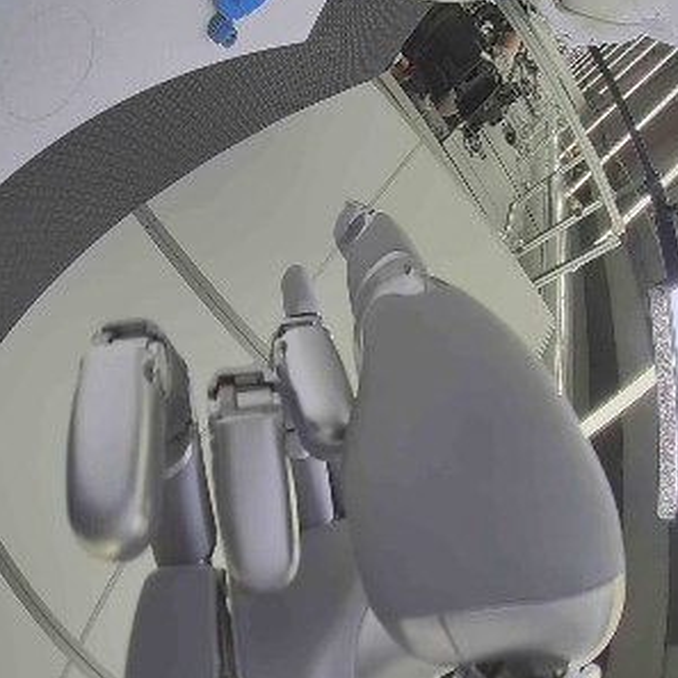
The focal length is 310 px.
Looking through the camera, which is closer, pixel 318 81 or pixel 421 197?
pixel 318 81

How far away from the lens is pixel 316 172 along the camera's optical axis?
1054mm

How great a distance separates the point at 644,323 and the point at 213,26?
2.836 metres

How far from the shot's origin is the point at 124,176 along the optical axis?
0.880 feet

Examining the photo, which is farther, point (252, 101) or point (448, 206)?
point (448, 206)

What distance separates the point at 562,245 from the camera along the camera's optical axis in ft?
7.769

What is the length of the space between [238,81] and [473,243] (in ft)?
3.801

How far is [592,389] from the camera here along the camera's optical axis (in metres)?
1.883

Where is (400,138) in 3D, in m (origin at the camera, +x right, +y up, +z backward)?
(0.246, 0.688, -1.189)

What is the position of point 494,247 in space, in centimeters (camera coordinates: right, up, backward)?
(67.8, 32.6, -122.1)

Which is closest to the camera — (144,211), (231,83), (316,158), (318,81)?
(231,83)

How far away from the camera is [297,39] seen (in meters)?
0.319

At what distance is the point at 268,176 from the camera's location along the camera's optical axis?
95.1cm

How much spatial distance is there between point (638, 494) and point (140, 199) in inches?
106.53

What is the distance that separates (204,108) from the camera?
0.302 metres

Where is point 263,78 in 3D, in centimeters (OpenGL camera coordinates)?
(-10.6, 26.7, -34.4)

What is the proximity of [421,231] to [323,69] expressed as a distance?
34.45 inches

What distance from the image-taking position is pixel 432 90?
1.565 metres

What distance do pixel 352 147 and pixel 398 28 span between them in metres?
0.631

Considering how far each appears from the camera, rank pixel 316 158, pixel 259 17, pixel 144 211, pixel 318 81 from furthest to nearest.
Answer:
pixel 316 158, pixel 144 211, pixel 318 81, pixel 259 17

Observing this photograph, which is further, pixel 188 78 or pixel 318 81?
pixel 318 81

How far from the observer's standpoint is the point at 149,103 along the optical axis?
0.231m

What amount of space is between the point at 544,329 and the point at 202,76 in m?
1.501
